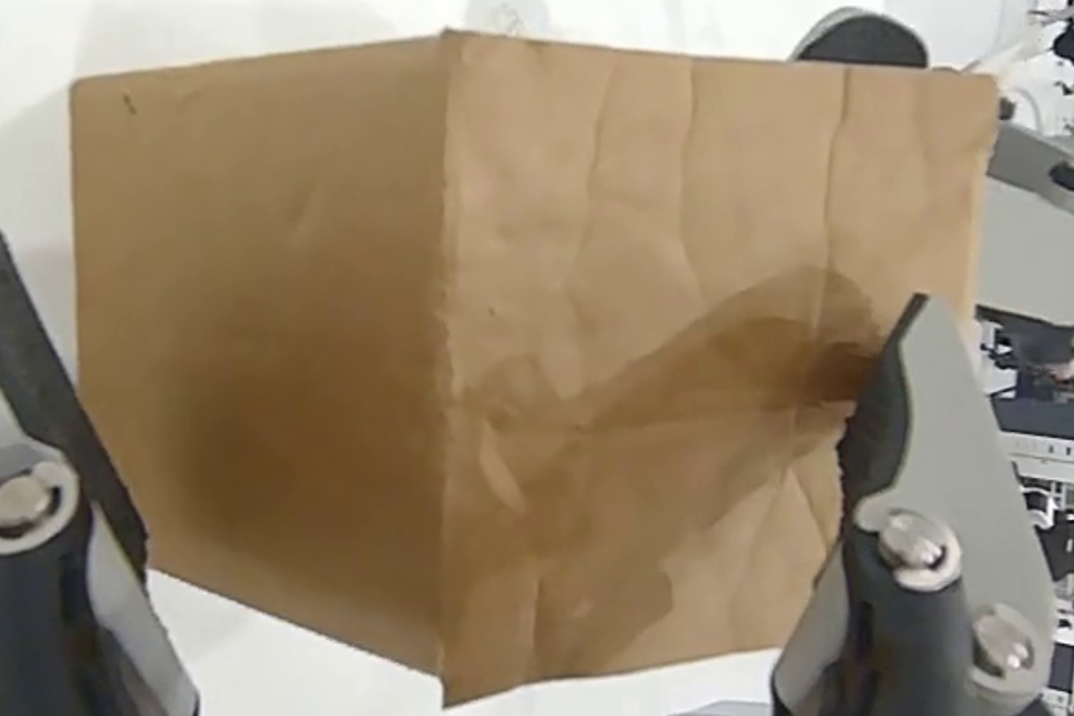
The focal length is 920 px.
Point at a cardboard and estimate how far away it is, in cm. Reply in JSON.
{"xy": [478, 358], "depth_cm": 10.4}
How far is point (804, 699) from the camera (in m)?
0.083
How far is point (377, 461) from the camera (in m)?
0.109
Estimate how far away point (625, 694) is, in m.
0.346
